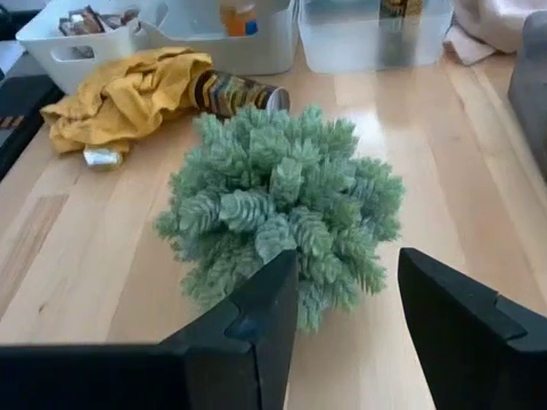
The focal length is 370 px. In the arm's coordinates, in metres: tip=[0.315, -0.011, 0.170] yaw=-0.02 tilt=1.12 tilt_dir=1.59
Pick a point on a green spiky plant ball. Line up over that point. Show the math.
Green spiky plant ball: at (274, 191)
Where the gripper would land: below the picture
Offset right in the picture ≈ -0.034 m
Offset up in the picture ≈ 0.076 m
Picture right, in the arm's axes = (cos(yaw), sin(yaw)) = (cos(-0.02), sin(-0.02)) = (1.000, -0.020)
Picture up, in the arm's axes = (-sin(yaw), cos(yaw)) = (0.020, 1.000)
Move = offset right × picture right + offset up × picture up = -0.034 × (1.000, -0.020) + 0.076 × (0.020, 1.000) = (-0.032, 0.077) m
Goal = tip + move = (0.315, -0.011) + (-0.032, 0.077) = (0.283, 0.066) m
Distance to move = √((-0.032)² + 0.077²) = 0.083 m
Lined up to begin with (within 0.02 m)? 0.083 ≥ 0.02, so no
